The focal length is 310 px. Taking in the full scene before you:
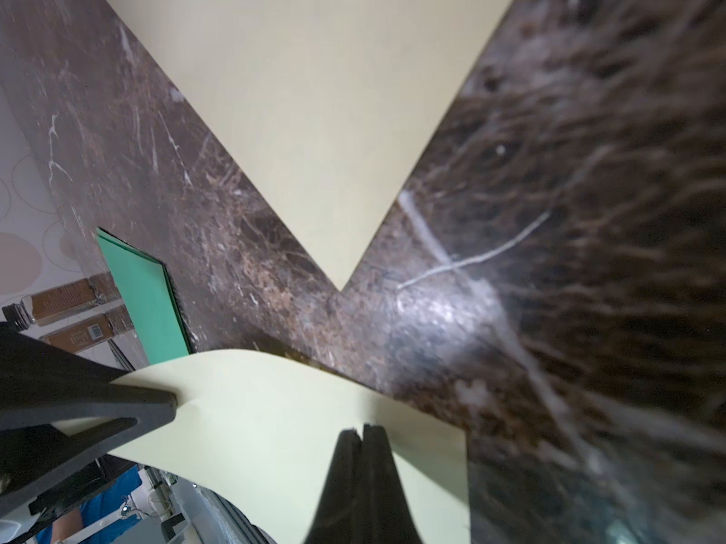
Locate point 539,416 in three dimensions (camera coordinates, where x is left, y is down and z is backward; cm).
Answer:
(-3.6, 2.7, -6.2)

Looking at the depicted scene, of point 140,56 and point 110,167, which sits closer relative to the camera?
point 140,56

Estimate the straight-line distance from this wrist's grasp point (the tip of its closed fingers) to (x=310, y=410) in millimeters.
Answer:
31

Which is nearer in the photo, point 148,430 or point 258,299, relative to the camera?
point 258,299

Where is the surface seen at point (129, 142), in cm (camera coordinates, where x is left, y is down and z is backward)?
(12.8, -6.6, -16.6)

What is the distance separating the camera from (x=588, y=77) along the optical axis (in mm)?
41

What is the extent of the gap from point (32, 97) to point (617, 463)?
0.510 metres

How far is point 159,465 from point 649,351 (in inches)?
9.55

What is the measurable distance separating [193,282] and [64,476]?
9.9 cm

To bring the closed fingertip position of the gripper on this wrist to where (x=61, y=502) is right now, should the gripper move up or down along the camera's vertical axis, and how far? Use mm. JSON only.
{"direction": "down", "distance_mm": 208}

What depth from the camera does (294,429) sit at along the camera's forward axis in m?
0.132

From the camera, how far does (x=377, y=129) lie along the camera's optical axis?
64 mm

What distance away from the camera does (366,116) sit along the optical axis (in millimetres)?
65

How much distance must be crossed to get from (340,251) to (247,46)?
0.187 ft

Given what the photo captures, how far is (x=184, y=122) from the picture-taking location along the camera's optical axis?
118mm

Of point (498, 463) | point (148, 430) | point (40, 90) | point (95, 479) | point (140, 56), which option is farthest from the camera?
point (95, 479)

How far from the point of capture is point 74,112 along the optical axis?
8.77 inches

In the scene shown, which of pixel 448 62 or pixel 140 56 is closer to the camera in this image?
pixel 448 62

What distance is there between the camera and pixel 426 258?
0.067 m

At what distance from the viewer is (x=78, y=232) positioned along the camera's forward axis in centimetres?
41.2

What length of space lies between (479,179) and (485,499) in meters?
0.075

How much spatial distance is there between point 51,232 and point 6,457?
63.8cm

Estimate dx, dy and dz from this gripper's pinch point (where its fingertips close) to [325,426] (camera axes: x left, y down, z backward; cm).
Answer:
(1.4, 0.5, -2.1)

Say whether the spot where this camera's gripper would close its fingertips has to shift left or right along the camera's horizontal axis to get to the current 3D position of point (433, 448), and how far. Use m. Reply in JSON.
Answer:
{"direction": "right", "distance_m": 0.019}

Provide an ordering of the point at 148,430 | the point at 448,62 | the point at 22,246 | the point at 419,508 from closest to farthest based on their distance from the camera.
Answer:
the point at 448,62 → the point at 419,508 → the point at 148,430 → the point at 22,246

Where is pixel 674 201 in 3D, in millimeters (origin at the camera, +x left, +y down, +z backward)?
(-41, -9, -40)

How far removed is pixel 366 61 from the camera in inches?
2.39
